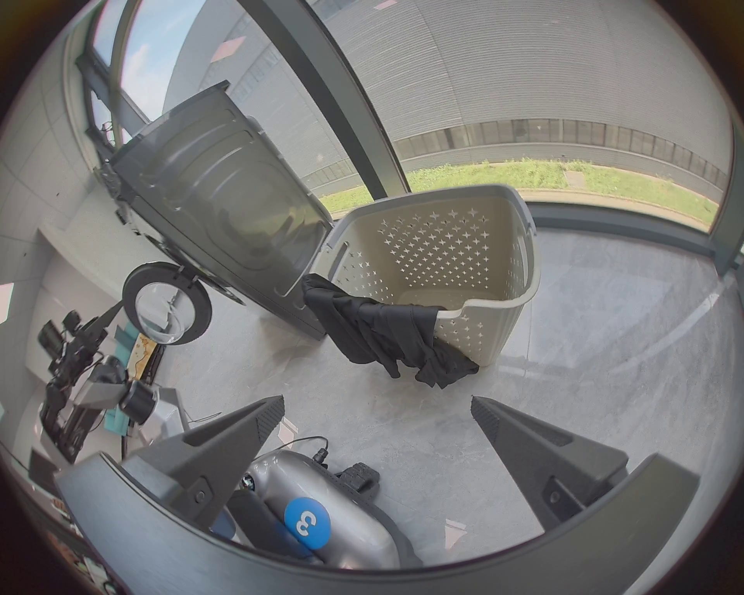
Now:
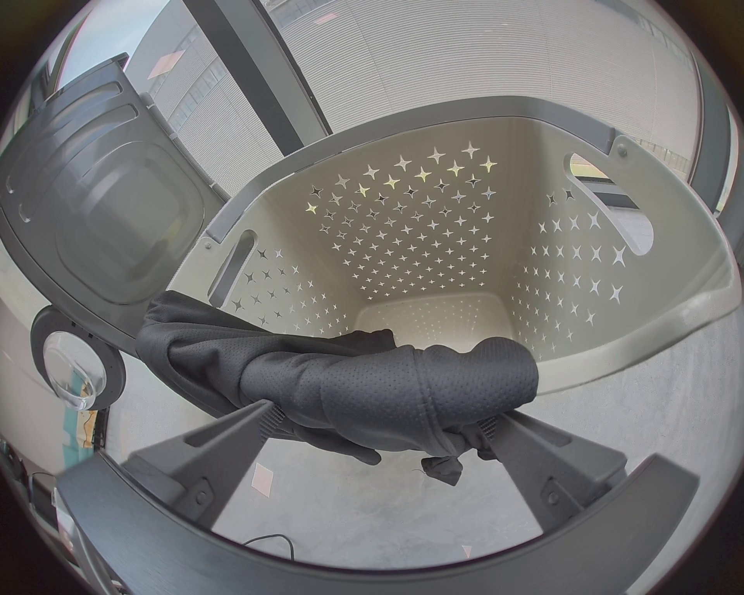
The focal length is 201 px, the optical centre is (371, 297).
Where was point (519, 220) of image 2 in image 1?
[501, 253]
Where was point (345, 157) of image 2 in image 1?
[402, 208]
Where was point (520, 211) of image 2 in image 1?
[502, 248]
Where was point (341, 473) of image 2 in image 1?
[372, 394]
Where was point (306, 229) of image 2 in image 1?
[376, 242]
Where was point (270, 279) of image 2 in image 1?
[354, 269]
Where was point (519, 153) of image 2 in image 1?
[500, 217]
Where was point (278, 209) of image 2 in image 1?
[362, 230]
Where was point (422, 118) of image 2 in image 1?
[445, 194]
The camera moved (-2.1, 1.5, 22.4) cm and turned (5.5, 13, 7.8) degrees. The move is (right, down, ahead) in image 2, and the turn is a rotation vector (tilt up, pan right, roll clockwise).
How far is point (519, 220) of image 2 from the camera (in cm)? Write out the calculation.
In image 1: (501, 253)
Lens distortion: too large to triangulate
Estimated depth: about 21.8 cm
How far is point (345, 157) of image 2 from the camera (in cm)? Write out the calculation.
In image 1: (402, 208)
Lens distortion: too large to triangulate
Estimated depth: about 21.3 cm
